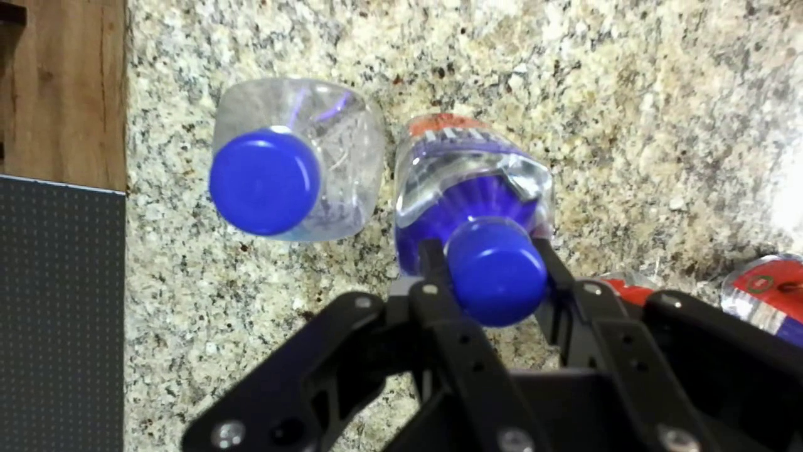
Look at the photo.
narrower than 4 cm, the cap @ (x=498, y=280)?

Yes

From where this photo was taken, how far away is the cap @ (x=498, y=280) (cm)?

About 13.4 cm.

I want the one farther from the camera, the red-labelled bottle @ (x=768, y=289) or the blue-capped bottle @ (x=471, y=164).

The farther one is the red-labelled bottle.

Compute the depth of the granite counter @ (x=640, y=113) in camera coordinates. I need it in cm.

Approximately 30.6 cm.

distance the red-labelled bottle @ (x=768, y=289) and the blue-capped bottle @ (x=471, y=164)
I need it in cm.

Around 25.9 cm, point to point.

